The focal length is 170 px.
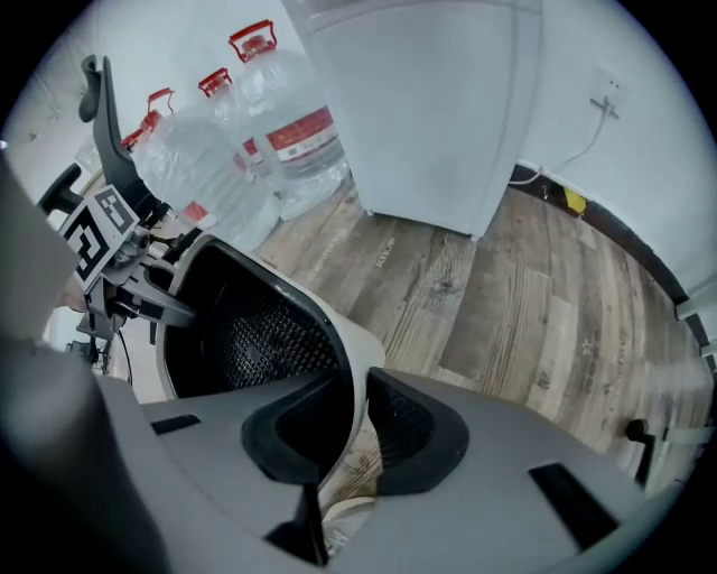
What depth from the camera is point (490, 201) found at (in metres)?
0.227

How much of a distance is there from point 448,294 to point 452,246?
117 millimetres

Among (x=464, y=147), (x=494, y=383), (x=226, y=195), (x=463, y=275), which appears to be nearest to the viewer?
(x=464, y=147)

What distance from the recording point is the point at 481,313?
28.6cm

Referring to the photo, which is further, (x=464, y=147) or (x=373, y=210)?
(x=373, y=210)

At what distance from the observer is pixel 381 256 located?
38.6 cm

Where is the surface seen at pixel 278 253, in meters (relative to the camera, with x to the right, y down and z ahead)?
(-0.241, -0.099, 0.481)

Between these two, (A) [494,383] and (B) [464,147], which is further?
(A) [494,383]

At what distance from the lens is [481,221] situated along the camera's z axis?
0.900 ft

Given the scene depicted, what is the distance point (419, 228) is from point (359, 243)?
155mm

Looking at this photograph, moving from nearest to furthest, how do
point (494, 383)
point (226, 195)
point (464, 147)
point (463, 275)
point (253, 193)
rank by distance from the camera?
point (464, 147) < point (494, 383) < point (463, 275) < point (226, 195) < point (253, 193)

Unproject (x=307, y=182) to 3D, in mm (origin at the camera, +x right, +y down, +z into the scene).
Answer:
(-157, -326, 468)

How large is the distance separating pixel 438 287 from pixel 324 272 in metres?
0.264

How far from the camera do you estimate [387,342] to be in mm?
314

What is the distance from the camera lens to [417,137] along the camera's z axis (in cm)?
19.6

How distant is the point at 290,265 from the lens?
45.0 cm

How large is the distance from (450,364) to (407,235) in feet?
0.966

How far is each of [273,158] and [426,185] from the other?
446mm

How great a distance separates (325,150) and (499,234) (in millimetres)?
517

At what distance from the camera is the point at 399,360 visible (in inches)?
11.63

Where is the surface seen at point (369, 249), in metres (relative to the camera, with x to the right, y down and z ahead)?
(0.027, -0.089, 0.402)

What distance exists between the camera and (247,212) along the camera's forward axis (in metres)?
0.440

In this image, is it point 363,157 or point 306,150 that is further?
point 306,150
